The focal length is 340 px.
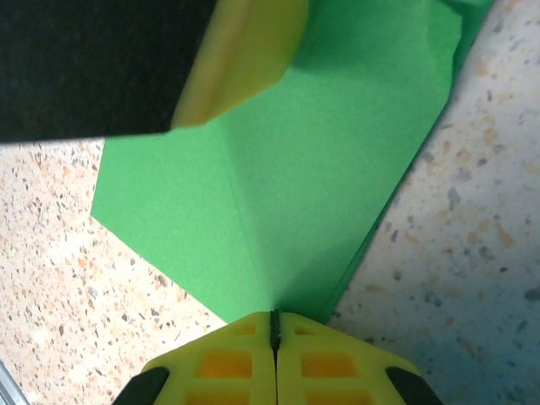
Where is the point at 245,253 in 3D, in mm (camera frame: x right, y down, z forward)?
(-7, 14, 98)

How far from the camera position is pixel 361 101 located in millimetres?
77

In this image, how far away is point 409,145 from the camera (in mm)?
73

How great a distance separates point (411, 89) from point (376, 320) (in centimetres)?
5.3

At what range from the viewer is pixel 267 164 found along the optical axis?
9.1 centimetres

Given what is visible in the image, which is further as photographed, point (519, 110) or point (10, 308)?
point (10, 308)

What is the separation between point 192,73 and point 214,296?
7.7 cm

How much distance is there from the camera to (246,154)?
94 mm

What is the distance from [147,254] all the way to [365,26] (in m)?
0.096

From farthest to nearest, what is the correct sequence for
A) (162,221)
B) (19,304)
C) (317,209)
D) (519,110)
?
(19,304)
(162,221)
(317,209)
(519,110)

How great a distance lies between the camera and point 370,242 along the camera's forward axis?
80 mm

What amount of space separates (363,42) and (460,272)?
0.176ft

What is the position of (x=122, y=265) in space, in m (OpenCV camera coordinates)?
(-0.055, 0.023, 0.127)

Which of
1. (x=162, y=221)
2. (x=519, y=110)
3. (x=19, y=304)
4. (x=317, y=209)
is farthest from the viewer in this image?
(x=19, y=304)

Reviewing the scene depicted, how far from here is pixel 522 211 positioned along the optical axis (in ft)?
0.212

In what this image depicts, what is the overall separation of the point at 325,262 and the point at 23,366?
0.610 ft

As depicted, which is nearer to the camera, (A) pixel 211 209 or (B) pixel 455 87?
(B) pixel 455 87

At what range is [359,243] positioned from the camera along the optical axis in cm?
8.1

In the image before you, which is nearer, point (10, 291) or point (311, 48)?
point (311, 48)

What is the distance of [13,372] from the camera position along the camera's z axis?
18.5 centimetres

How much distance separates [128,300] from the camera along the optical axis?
0.128 meters

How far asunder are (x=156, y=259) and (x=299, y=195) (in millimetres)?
59

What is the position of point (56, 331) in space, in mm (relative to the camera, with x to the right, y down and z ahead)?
(-100, 60, 157)
